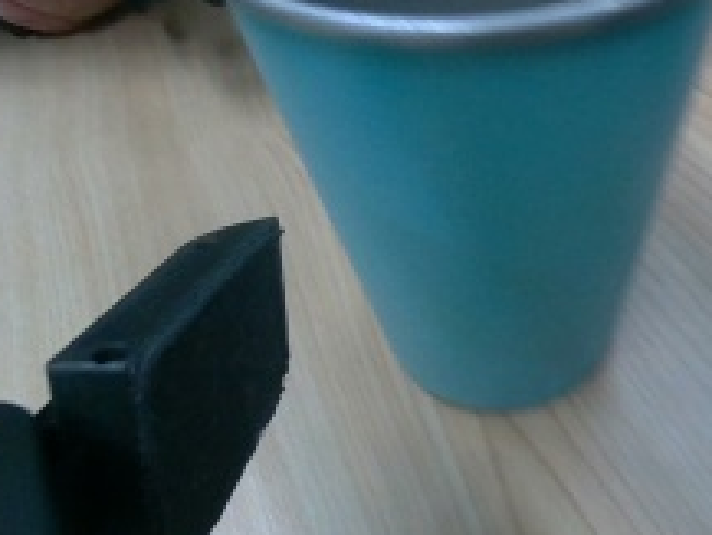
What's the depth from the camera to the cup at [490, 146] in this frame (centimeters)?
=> The camera is 9.9 centimeters from the cup at [490, 146].
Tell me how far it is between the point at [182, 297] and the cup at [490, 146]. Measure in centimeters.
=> Roughly 4.7 centimeters.
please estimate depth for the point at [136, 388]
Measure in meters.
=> Estimated at 0.068 meters.
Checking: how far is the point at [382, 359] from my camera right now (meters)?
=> 0.183 meters, roughly.
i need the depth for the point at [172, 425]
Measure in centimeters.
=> It's about 7.3 centimeters away.
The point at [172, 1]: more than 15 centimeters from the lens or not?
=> yes
